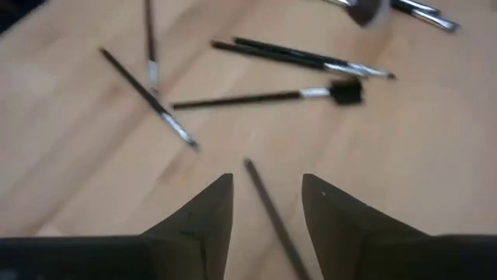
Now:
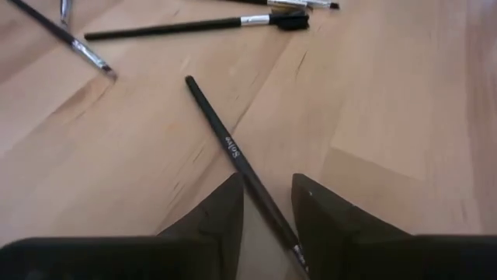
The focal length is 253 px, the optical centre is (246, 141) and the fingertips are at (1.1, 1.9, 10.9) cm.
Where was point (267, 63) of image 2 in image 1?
[323, 140]
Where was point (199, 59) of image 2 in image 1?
[264, 132]
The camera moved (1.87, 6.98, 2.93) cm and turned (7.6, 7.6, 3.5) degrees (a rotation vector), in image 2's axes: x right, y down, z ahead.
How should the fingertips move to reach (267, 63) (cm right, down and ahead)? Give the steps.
Same point in image 1: (323, 140)
Lens distortion: small
Corrected for the turn = (323, 140) rotated by (-7.6, -7.6, -3.5) degrees = (289, 170)
Shift in y = 170 - 63 = 107 px
Pixels from centre = 170 - 141 = 29 px
Depth = (focal length × move down - pixels from centre × move ahead) / shift = (253 × 6.98 - 29 × 2.93) / 107 = (1765.94 - 84.97) / 107 = 1680.97 / 107 = 15.7 cm
Right of the camera = (x - centre x) × depth / focal length = (267 - 246) × 15.7 / 253 = 1.3 cm
Down from the camera = (y - centre y) × depth / focal length = (63 - 141) × 15.7 / 253 = -4.8 cm
Offset = (right, down, depth) - fingertips = (1.3, -4.8, 15.7) - (1.1, 1.9, 10.9) = (0.2, -6.7, 4.8) cm
If I closed now, would that point be between the fingertips? no
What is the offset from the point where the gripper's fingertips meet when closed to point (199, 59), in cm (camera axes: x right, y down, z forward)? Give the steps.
Same point in image 1: (264, 132)
Lens distortion: small
Corrected for the turn = (264, 132) rotated by (-7.6, -7.6, -3.5) degrees = (231, 166)
Shift in y = 166 - 59 = 107 px
Pixels from centre = 166 - 141 = 25 px
Depth = (focal length × move down - pixels from centre × move ahead) / shift = (253 × 6.98 - 25 × 2.93) / 107 = (1765.94 - 73.25) / 107 = 1692.69 / 107 = 15.8 cm
Right of the camera = (x - centre x) × depth / focal length = (199 - 246) × 15.8 / 253 = -2.9 cm
Down from the camera = (y - centre y) × depth / focal length = (59 - 141) × 15.8 / 253 = -5.1 cm
Offset = (right, down, depth) - fingertips = (-2.9, -5.1, 15.8) - (1.1, 1.9, 10.9) = (-4.0, -7.0, 4.9) cm
If I closed now, would that point be between the fingertips? no
